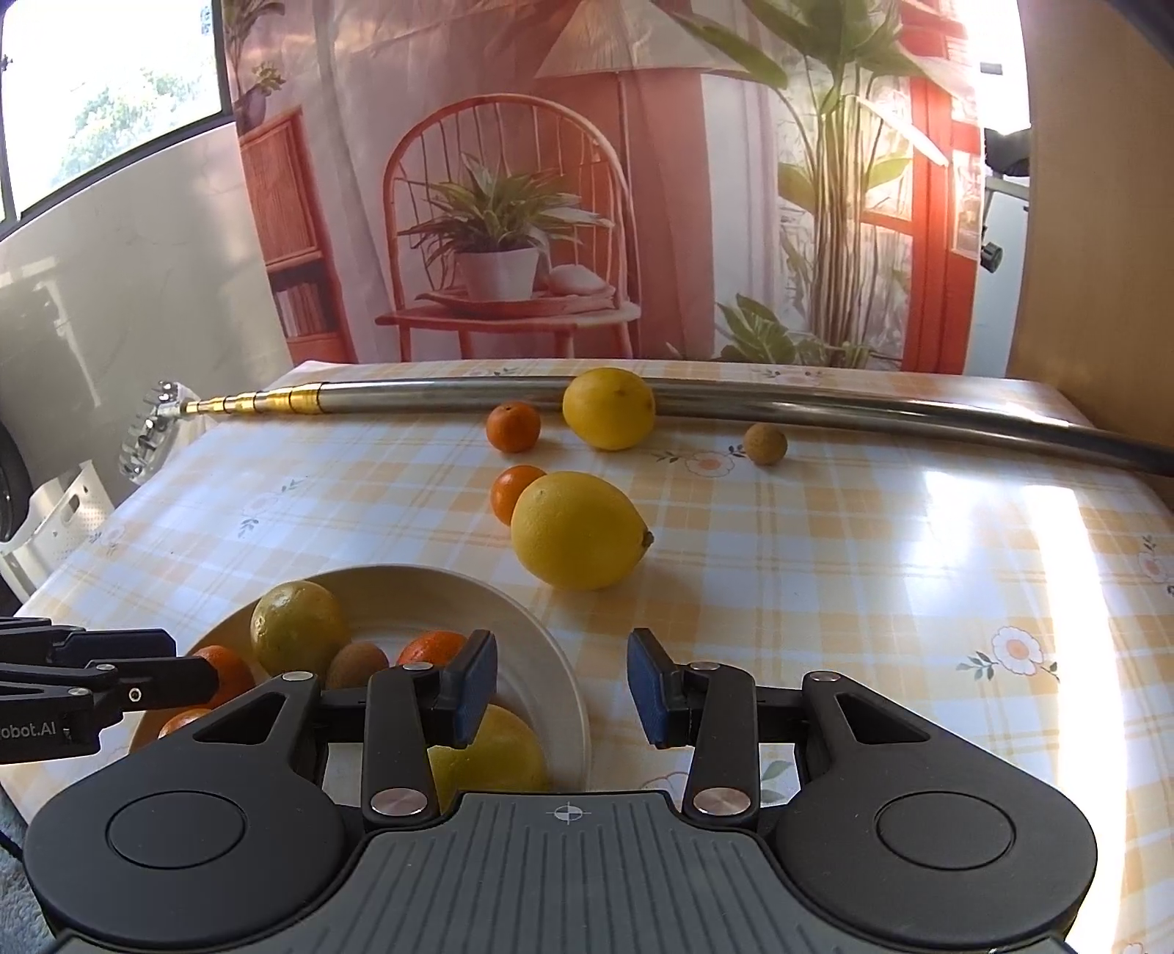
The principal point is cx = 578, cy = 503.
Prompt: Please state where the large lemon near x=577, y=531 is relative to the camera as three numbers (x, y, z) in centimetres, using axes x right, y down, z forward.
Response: 0.6, 0.8, 23.8

